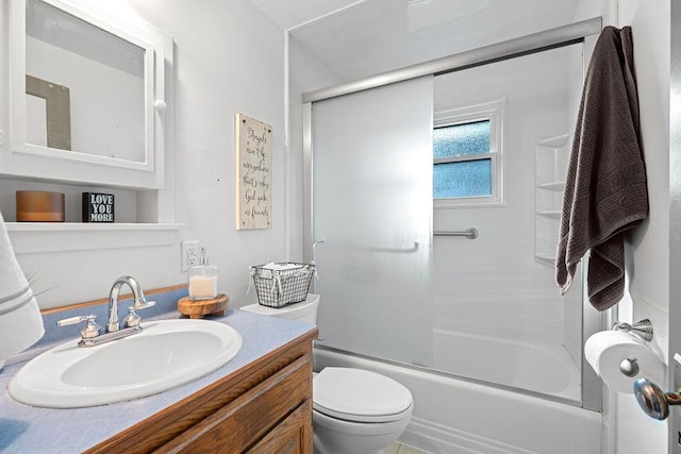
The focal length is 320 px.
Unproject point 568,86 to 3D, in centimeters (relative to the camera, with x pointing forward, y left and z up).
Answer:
(203, -146, 90)

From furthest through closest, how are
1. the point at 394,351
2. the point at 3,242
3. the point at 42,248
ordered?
the point at 394,351
the point at 42,248
the point at 3,242

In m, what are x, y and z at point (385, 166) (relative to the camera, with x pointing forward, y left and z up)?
(1.81, -0.26, 0.35)

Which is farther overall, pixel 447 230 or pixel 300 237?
pixel 447 230

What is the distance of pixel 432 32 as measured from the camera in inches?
77.2

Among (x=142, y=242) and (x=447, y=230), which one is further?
(x=447, y=230)

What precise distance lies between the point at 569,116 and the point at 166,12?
7.48 ft

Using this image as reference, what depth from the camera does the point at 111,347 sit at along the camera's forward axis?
86cm

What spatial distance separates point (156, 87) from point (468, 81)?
2.14 m

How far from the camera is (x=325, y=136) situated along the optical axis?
2.04 meters

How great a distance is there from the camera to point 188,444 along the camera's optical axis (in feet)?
2.04

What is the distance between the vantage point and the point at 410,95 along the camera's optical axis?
1726 millimetres

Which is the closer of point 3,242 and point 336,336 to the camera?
point 3,242

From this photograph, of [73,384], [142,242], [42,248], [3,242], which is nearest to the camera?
[3,242]

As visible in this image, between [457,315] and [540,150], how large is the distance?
132 centimetres

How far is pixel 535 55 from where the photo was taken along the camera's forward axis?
2.18m

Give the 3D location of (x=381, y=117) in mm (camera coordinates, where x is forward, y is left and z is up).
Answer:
(1822, -236, 631)

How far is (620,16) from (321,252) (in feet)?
5.68

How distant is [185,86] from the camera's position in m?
1.36

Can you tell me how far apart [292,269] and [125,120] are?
0.90 meters

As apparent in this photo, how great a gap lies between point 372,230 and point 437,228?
0.90 meters

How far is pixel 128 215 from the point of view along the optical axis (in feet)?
3.91

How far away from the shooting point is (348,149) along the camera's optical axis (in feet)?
6.40
